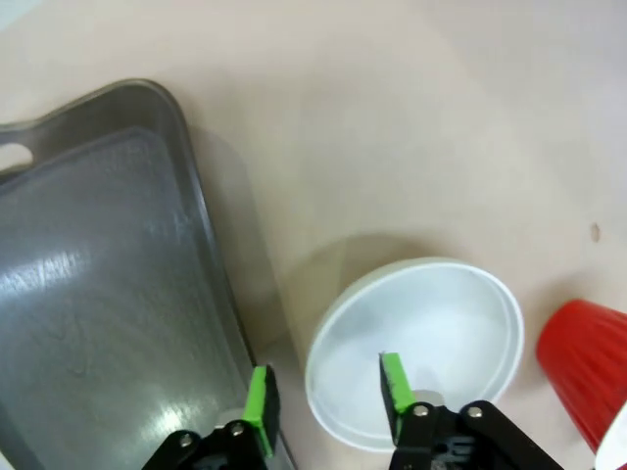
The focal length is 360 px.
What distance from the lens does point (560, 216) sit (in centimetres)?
21.0

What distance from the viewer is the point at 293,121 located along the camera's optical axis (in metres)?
0.17

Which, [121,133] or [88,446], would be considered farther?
[88,446]

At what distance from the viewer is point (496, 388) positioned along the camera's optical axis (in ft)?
0.55

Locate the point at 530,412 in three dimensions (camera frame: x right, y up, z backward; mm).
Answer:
(217, -165, -268)

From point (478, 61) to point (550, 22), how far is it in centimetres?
7.7

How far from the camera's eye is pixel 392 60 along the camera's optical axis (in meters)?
0.16

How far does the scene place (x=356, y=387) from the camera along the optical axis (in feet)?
0.57

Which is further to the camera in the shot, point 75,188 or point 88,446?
point 88,446

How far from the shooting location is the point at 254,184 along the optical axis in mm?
174

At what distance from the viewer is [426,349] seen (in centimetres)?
17.5

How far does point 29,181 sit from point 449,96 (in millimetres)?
234

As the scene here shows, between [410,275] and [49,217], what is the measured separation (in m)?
0.19

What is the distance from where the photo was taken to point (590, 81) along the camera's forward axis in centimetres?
18.1

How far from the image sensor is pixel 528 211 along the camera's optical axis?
0.672 feet

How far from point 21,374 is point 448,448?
0.27 meters

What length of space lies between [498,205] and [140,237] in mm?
209

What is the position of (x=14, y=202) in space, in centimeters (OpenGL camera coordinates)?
(-16.4, 2.3, -15.2)

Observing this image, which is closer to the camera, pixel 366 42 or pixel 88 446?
pixel 366 42

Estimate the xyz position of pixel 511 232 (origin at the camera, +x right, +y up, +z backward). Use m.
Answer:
(0.136, 0.007, -0.208)

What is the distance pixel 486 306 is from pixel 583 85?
0.596ft
